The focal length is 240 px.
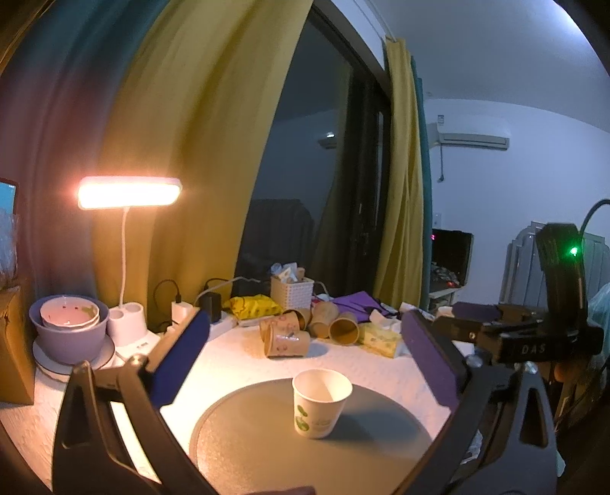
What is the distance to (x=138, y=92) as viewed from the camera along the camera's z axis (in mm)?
275

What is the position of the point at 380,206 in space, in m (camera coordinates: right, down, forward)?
(0.448, -0.244, 1.307)

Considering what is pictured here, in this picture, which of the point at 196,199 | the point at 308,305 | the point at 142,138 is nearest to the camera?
the point at 142,138

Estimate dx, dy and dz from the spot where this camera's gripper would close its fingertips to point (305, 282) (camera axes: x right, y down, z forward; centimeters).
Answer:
(0.7, 6.5, 53.0)

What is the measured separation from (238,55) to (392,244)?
45.79 inches

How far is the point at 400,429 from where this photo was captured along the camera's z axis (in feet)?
0.791

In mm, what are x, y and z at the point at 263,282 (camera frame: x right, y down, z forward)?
(-121, 103, 689)

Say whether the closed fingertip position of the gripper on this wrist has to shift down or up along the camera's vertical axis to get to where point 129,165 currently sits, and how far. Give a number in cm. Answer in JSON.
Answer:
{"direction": "up", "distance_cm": 18.1}

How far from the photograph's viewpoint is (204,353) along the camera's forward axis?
0.404 m

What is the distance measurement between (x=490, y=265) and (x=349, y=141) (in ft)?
5.772

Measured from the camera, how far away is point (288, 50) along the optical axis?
480mm

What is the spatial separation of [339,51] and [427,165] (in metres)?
0.936

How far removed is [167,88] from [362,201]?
3.834 feet

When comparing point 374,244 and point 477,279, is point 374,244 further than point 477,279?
No

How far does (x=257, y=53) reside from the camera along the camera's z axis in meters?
0.428

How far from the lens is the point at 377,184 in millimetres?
1332

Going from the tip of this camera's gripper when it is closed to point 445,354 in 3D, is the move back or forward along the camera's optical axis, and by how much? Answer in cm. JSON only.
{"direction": "back", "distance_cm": 5.8}

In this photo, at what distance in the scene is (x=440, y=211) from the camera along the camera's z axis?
6.557ft

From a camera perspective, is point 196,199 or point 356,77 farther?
point 356,77

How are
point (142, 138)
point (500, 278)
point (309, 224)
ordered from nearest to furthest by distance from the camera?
point (142, 138), point (309, 224), point (500, 278)

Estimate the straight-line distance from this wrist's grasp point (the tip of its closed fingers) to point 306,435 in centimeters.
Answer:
23.2

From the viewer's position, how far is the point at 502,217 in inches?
64.89

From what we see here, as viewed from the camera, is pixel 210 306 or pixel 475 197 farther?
pixel 475 197

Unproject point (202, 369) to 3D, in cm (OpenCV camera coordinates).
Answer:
(-18.1, 21.8, 35.1)

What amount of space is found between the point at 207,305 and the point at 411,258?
3.767 feet

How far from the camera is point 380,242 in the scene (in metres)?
1.287

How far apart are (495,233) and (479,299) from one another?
648 mm
